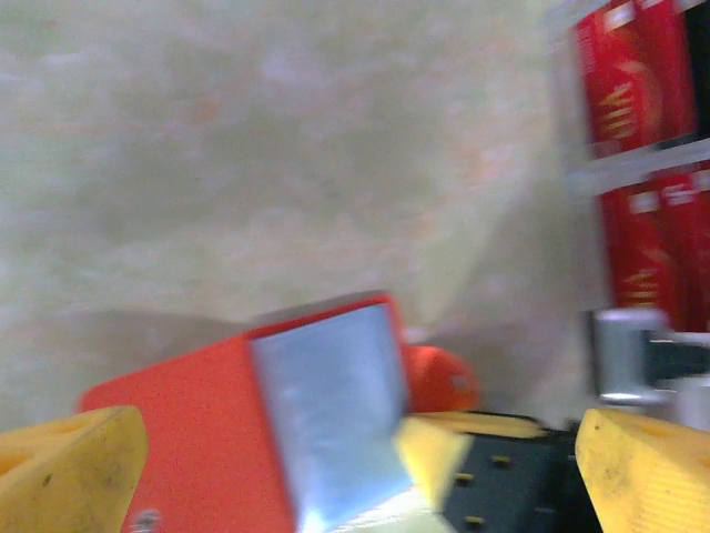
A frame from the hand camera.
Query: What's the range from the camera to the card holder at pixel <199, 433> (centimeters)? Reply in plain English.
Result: The depth of the card holder at pixel <199, 433> is 18.0 cm.
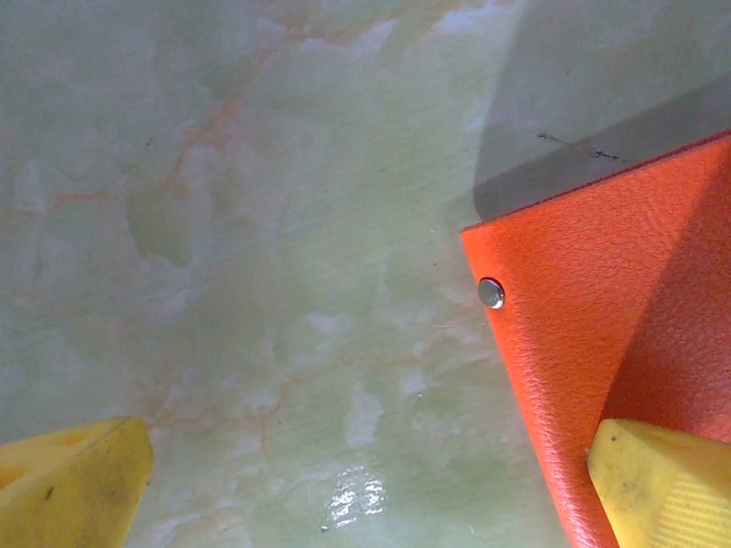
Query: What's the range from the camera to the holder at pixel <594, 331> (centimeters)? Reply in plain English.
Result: The depth of the holder at pixel <594, 331> is 8.7 cm.
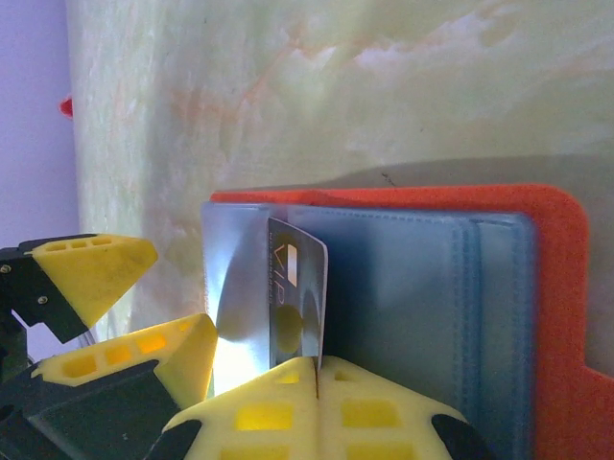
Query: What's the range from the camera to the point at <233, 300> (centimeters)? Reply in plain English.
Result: The depth of the point at <233, 300> is 15.8 cm.
